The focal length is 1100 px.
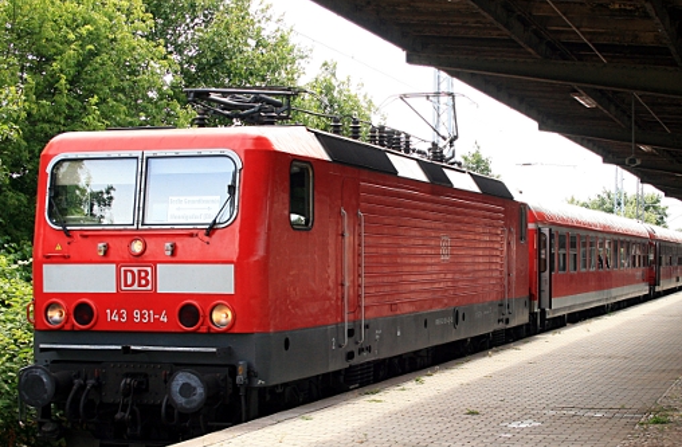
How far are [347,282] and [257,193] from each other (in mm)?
2462

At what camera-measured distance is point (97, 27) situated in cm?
2822

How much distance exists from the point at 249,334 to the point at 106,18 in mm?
19967

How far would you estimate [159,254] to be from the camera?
10.5m

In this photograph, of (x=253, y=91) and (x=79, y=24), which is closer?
(x=253, y=91)

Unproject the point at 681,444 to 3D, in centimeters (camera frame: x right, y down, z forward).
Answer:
(301, 196, 958)

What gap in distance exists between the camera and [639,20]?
14.8m

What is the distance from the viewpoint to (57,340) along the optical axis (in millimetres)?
10769

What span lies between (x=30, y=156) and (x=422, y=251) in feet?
45.0

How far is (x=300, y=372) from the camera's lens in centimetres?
1117

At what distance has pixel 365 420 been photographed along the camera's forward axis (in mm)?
10982

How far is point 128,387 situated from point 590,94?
497 inches

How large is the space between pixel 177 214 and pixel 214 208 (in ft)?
1.23

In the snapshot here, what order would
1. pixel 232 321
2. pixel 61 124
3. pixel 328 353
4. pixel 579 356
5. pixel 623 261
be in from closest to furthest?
pixel 232 321
pixel 328 353
pixel 579 356
pixel 61 124
pixel 623 261

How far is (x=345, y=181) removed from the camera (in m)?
12.4

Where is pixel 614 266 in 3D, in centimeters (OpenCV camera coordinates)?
(842, 132, 3359)

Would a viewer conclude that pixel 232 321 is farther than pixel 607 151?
No

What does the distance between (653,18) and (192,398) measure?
7.60 meters

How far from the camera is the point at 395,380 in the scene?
47.8 feet

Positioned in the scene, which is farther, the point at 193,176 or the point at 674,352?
the point at 674,352

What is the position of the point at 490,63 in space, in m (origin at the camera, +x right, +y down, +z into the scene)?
(2.34, -2.50, 17.20)

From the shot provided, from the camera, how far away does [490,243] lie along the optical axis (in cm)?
1916

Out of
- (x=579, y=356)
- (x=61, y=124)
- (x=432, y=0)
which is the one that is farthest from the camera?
(x=61, y=124)
